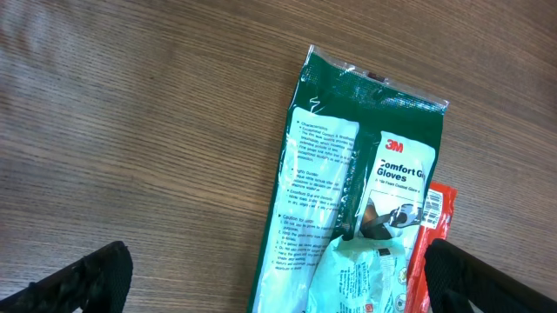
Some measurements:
the package near [360, 117] lateral offset (inches; count left as positive) = -2.4
the barcode label offset left or right (inches; use signs: + is left) = -5.1
depth of the package near [360, 117] (inches) = 8.4
